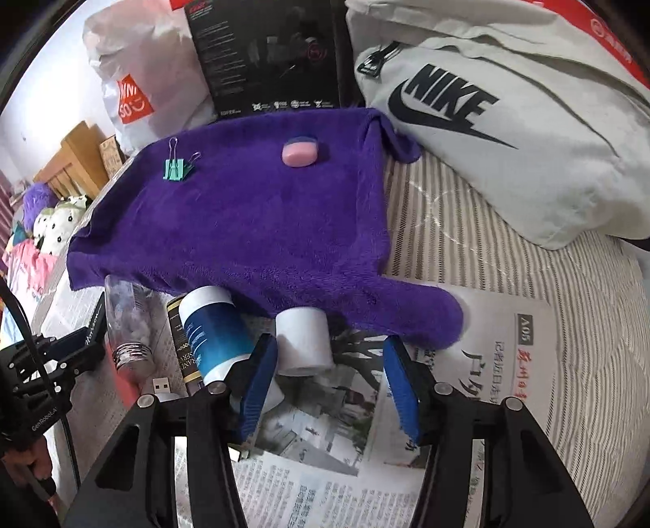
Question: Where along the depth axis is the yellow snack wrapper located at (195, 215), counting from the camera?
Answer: I don't see a yellow snack wrapper.

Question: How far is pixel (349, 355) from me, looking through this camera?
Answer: I'd estimate 137 mm.

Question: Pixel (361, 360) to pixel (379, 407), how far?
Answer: approx 29 mm

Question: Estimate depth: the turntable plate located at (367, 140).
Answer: I don't see the turntable plate anywhere in the frame.

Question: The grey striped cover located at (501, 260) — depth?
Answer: I'd say 159 mm.

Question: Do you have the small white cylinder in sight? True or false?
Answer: True.

